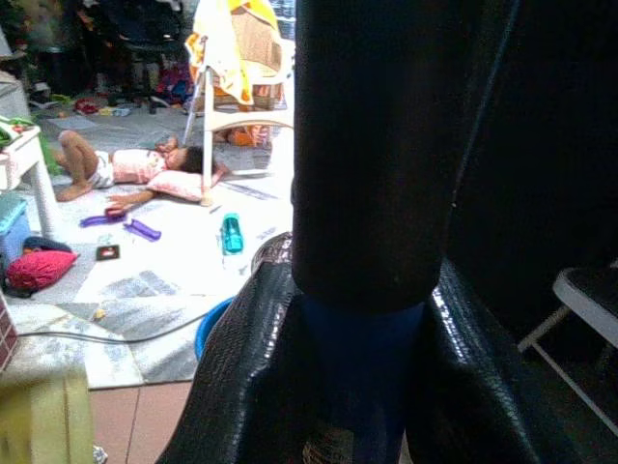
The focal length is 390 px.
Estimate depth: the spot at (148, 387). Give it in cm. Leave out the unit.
97.5
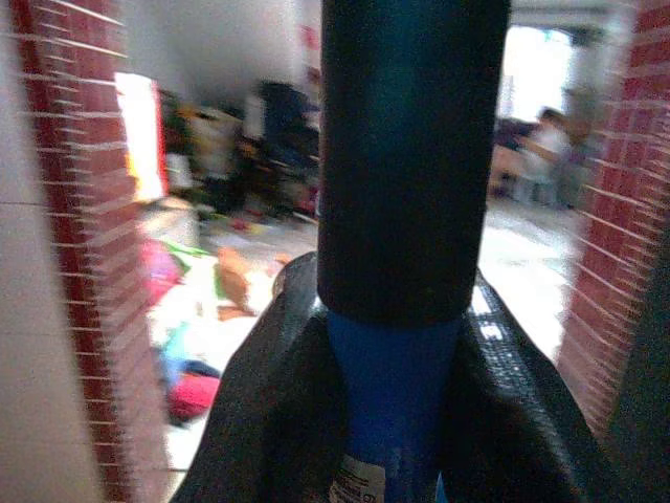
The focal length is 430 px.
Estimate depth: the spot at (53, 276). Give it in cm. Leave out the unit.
72.2
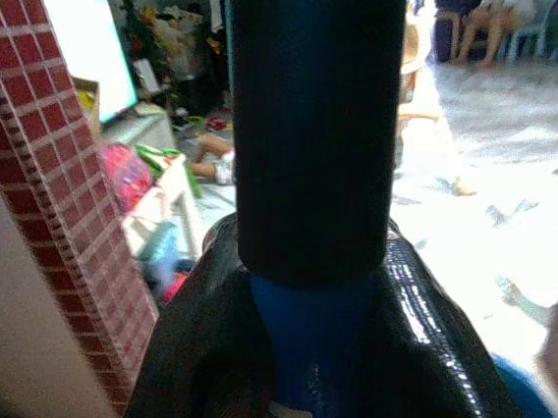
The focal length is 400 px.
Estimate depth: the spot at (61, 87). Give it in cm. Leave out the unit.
64.1
